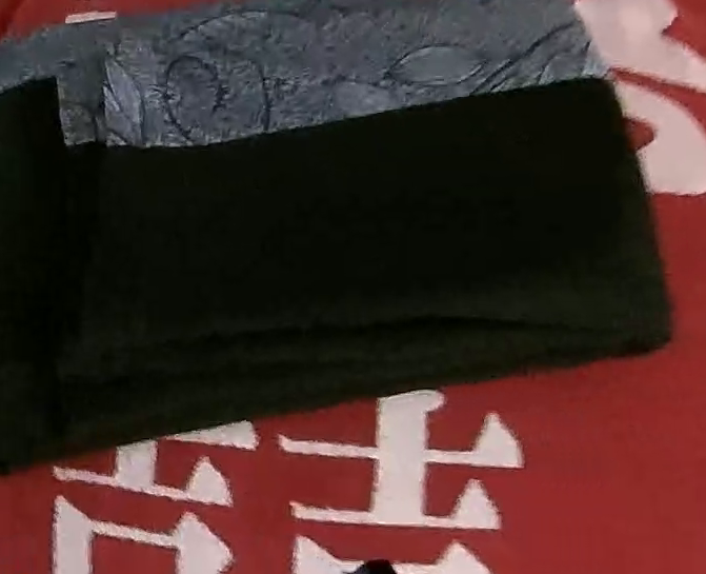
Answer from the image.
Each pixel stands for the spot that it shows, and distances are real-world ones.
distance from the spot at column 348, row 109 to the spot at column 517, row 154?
2.7 inches
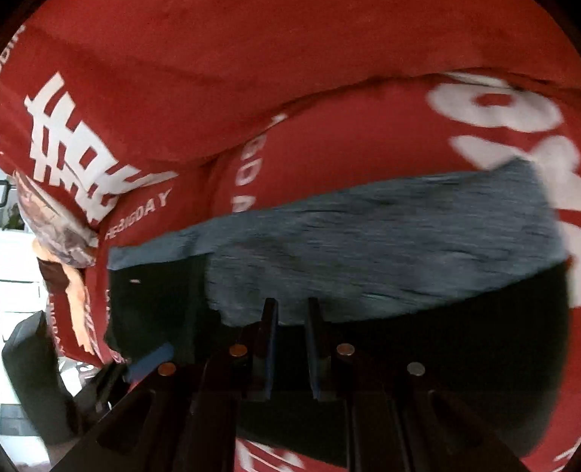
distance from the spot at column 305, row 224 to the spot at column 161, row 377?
4.6 inches
